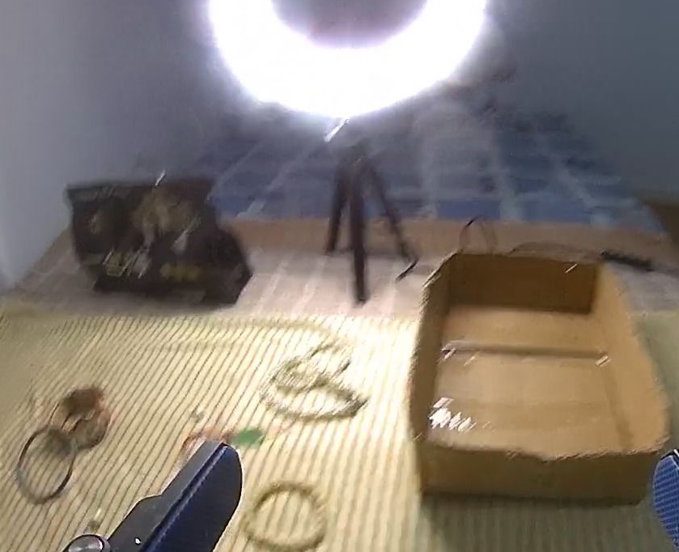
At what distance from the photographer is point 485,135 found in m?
1.247

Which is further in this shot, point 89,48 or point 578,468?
point 89,48

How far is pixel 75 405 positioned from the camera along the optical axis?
0.418 metres

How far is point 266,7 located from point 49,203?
0.519m

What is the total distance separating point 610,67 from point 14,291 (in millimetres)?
1812

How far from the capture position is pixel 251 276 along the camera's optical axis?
0.618 m

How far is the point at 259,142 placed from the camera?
4.248ft

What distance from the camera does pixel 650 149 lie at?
5.117 feet

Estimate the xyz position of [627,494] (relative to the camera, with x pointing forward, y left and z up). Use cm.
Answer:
(26.9, -18.7, -14.8)

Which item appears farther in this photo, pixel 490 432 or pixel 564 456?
pixel 490 432

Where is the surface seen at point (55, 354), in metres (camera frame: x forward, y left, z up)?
(0.497, 0.328, -0.082)

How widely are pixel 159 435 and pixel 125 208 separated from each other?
0.285 meters

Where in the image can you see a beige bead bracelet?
(282, 516)

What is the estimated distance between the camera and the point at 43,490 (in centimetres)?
33.9

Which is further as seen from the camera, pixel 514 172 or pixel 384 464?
pixel 514 172

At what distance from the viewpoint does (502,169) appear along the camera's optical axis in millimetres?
1001

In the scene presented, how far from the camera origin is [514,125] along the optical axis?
1.373 meters

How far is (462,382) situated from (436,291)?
0.301 feet
